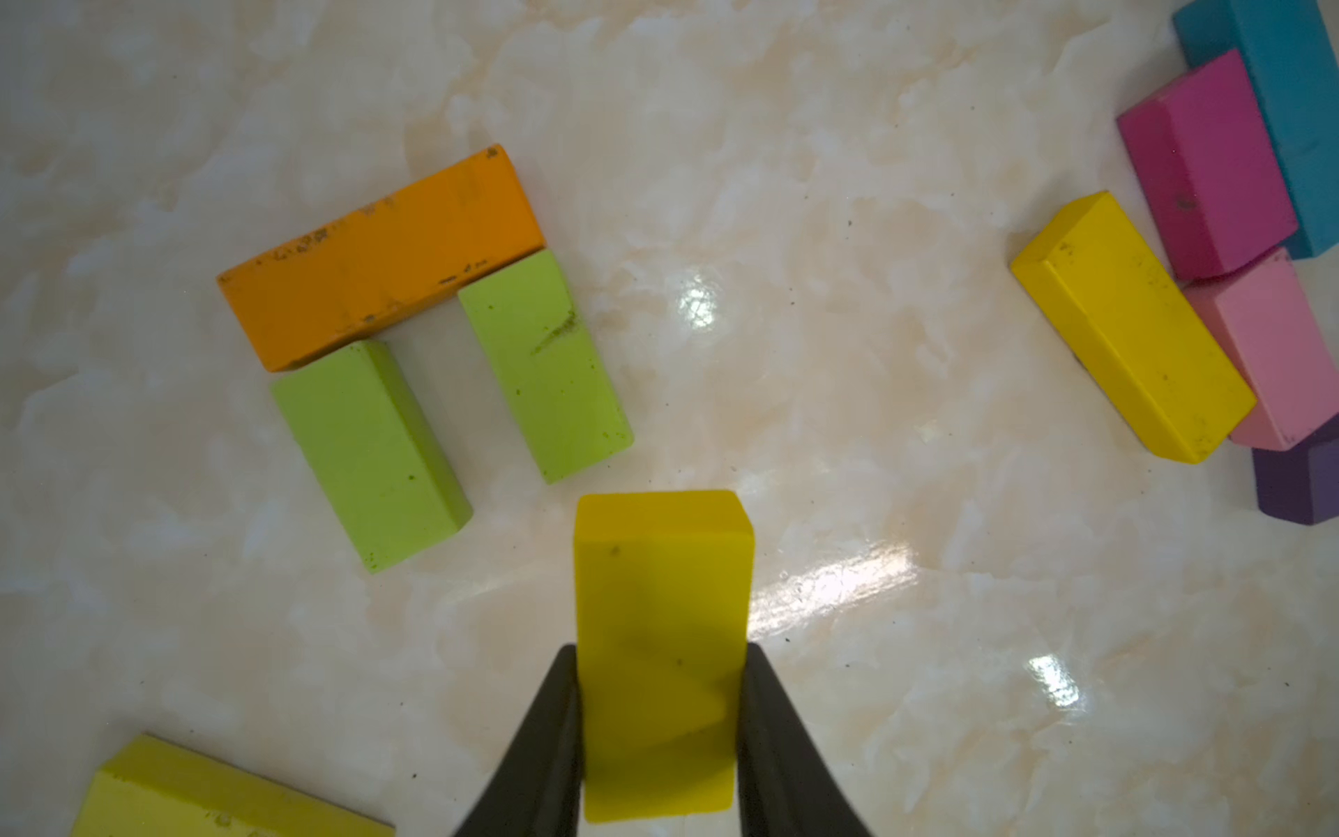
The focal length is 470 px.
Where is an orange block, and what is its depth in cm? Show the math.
Position in the image: (383, 263)
Opposite edges: (244, 328), (525, 197)
Size in pixels = √((525 − 244)² + (328 − 197)²) = 310 px
Actual size ≈ 8.6 cm
Depth = focal length × actual size / size in pixels = 470 × 8.6 / 310 = 13.0 cm
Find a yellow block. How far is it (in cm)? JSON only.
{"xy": [1090, 271], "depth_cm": 15.0}
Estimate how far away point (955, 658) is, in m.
0.178
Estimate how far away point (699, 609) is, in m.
0.077
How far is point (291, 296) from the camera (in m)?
0.132
